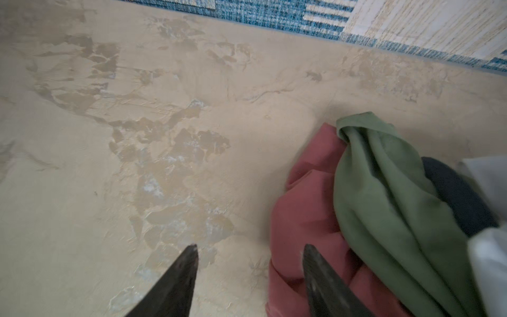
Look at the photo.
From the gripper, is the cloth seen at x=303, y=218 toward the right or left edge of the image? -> right
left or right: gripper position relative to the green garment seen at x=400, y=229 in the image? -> left
